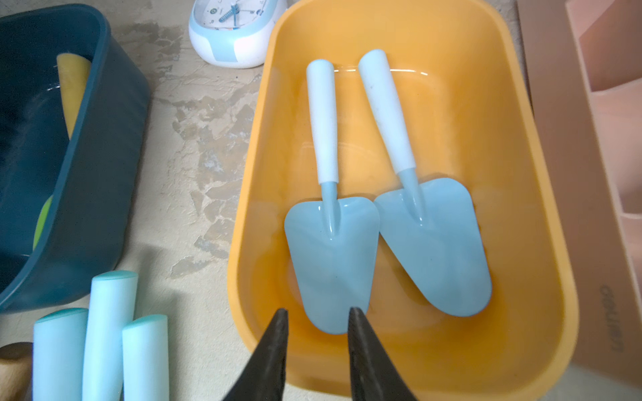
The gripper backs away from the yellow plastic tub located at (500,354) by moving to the left.
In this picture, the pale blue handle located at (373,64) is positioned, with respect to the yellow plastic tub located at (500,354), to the left.
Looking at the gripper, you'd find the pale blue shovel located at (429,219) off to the right in this shot.
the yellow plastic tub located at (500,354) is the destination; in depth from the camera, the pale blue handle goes closer
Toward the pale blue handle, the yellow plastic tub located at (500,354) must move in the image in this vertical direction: up.
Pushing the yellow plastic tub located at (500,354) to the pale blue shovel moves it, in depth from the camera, farther
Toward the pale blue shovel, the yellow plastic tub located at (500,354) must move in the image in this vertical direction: up.
